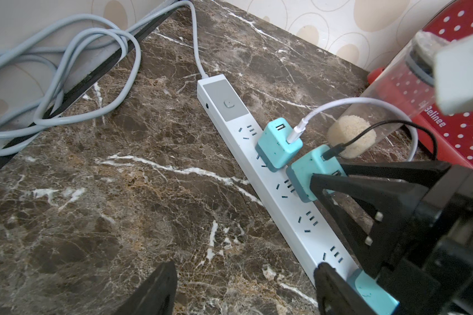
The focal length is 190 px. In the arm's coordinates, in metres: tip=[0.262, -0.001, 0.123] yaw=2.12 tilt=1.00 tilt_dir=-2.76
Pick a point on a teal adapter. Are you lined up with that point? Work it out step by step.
Teal adapter: at (308, 173)
Where the gripper would land if lowered straight down: (215, 276)
Offset right in the picture ≈ 0.072 m
Offset up in the picture ≈ 0.080 m
Picture right, in the arm's axes = (cos(yaw), sin(yaw)) = (cos(2.12), sin(2.12)) = (-0.522, 0.853)
Picture up, in the arm's axes = (-sin(yaw), cos(yaw)) = (-0.853, -0.522)
Move = offset right * picture right + offset up * picture up = 0.072 * (-0.522, 0.853) + 0.080 * (-0.853, -0.522) = (-0.106, 0.020) m
New position = tip + move = (0.262, -0.001) + (-0.106, 0.020) = (0.156, 0.019) m
Distance to move = sqrt((-0.106)^2 + 0.020^2) = 0.108 m
Lined up (within 0.02 m)? 0.108 >= 0.02, so no
